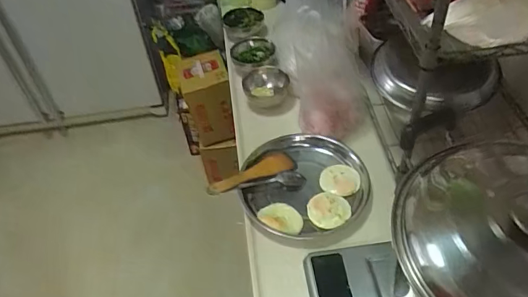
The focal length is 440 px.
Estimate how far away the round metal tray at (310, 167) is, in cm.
84.8
